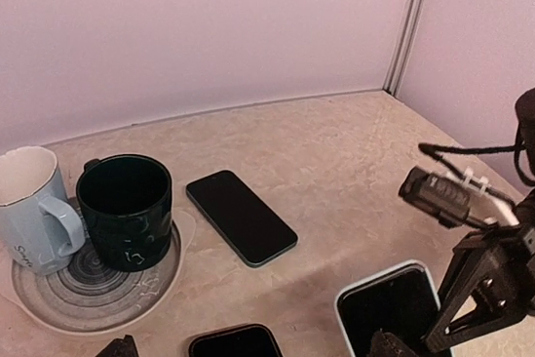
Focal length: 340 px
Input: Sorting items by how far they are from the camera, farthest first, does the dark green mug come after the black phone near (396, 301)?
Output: no
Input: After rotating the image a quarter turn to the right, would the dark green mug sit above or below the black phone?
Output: above
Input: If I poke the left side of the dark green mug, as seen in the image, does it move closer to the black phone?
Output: yes
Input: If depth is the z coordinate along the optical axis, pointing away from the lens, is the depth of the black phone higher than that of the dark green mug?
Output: no
